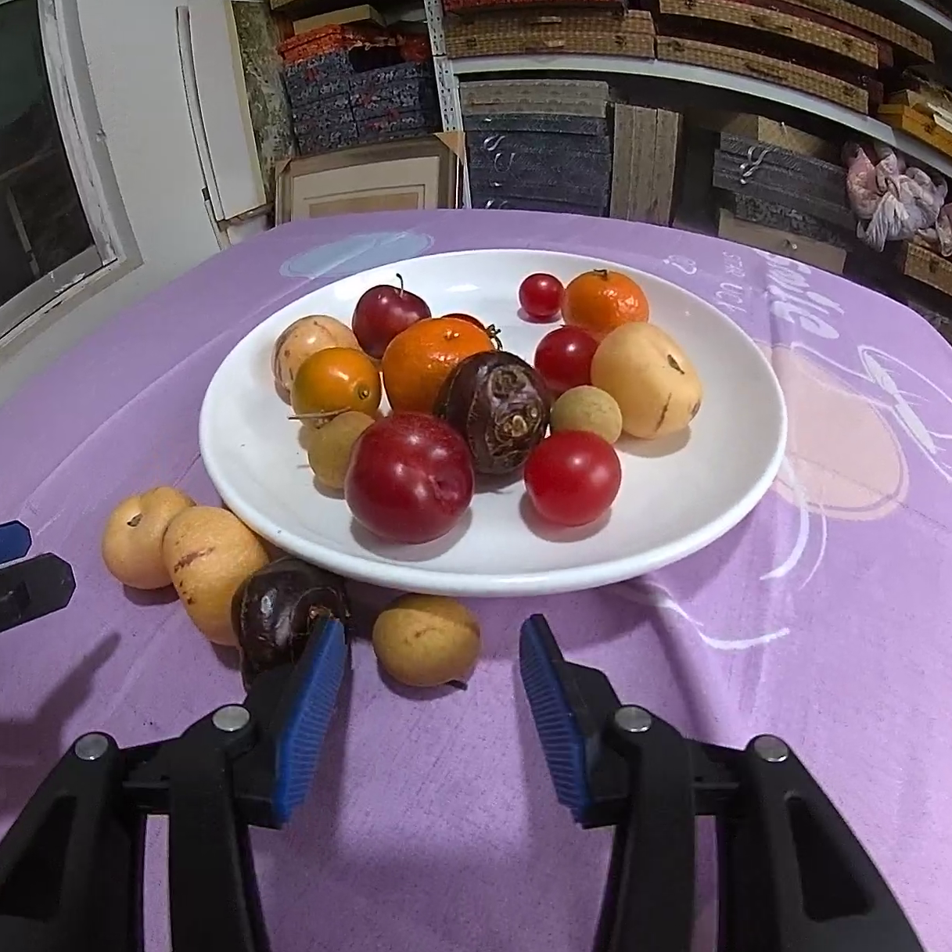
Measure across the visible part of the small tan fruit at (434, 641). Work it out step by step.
True size ≈ 3.0 cm
Edge pixels: (371, 641), (481, 641)
Apparent size = 481 − 371 = 110 px
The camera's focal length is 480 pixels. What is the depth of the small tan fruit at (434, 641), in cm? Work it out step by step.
Depth = focal length × true size / apparent size = 480 × 3.0 / 110 = 13.1 cm
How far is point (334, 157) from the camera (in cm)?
115.0
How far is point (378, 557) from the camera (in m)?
0.15
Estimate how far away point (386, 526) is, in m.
0.14
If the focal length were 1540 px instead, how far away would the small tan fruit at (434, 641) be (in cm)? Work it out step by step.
Depth = focal length × true size / apparent size = 1540 × 3.0 / 110 = 42.0 cm
